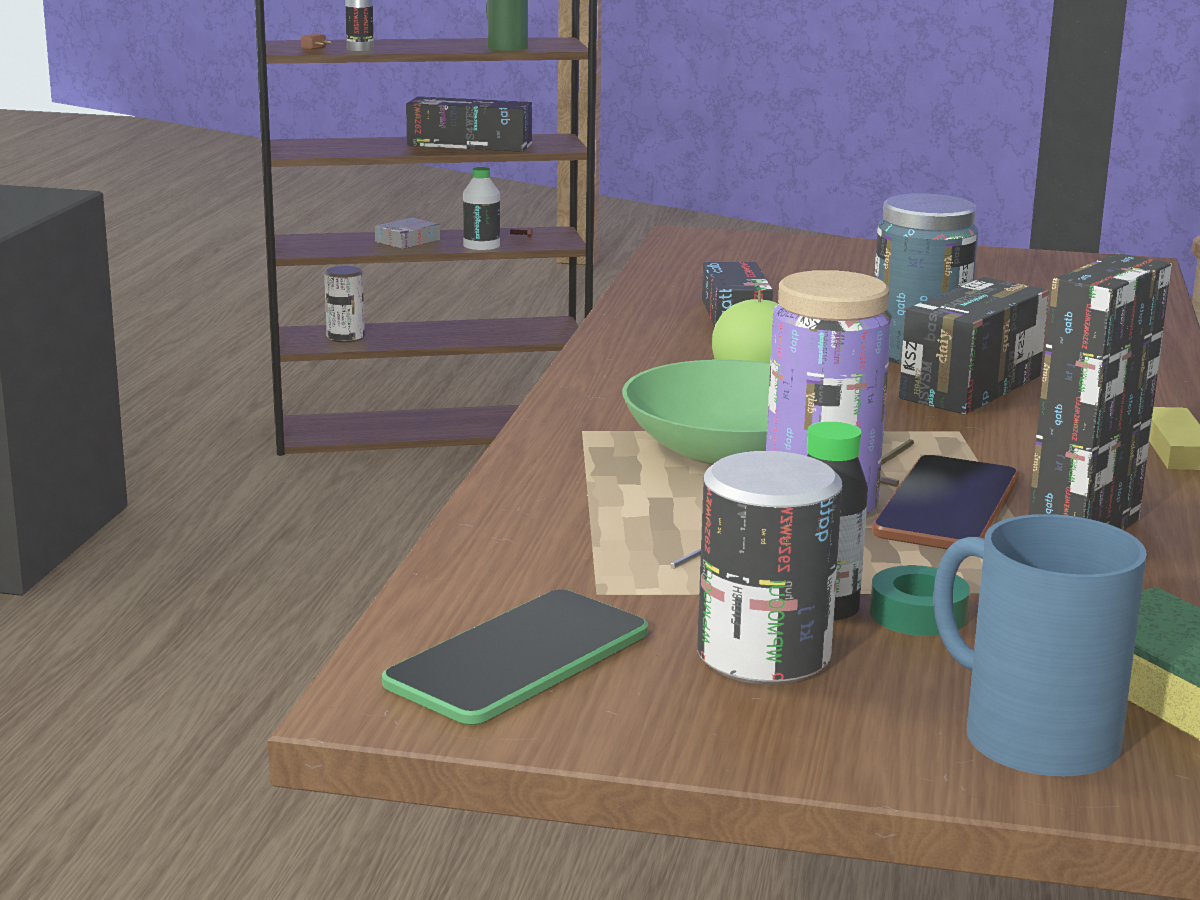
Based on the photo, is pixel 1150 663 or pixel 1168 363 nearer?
pixel 1150 663

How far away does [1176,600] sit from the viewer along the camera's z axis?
1.04 m

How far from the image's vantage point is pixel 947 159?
453.7 centimetres

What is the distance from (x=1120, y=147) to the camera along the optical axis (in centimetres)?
428.5

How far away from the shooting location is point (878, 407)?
120.1cm

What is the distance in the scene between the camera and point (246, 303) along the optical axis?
410.3 cm

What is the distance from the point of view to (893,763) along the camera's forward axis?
933mm

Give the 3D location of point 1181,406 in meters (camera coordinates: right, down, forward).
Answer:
(0.452, -0.034, 1.454)

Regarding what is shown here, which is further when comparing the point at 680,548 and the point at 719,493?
the point at 680,548

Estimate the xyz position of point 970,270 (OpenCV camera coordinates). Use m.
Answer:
(0.301, -0.146, 1.520)

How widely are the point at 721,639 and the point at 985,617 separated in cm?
15.0

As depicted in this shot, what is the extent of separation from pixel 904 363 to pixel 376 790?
0.66 m

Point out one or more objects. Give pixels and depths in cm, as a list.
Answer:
- mug (1048,640): 90.0 cm
- jar (830,363): 117.5 cm

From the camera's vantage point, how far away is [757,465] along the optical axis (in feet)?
3.32

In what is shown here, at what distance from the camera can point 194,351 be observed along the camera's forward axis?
377.4 cm

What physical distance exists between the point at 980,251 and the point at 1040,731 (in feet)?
3.45

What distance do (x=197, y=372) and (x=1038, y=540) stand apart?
287.9 cm
